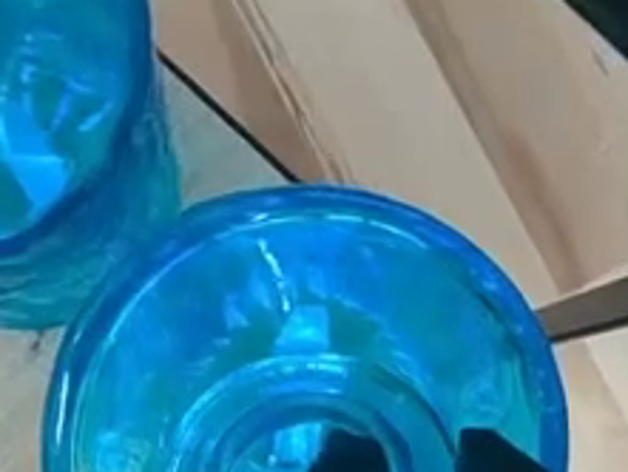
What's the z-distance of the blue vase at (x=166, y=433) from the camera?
The blue vase at (x=166, y=433) has a depth from the camera of 11.2 cm.
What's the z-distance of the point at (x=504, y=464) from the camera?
The point at (x=504, y=464) has a depth from the camera of 9.2 cm.
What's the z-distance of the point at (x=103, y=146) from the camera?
The point at (x=103, y=146) has a depth from the camera of 12.4 cm.
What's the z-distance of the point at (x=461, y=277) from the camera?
The point at (x=461, y=277) has a depth from the camera of 11.5 cm.
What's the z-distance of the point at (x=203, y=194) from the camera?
The point at (x=203, y=194) has a depth from the camera of 20.6 cm.
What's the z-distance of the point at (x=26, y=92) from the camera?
The point at (x=26, y=92) has a depth from the camera of 11.9 cm.
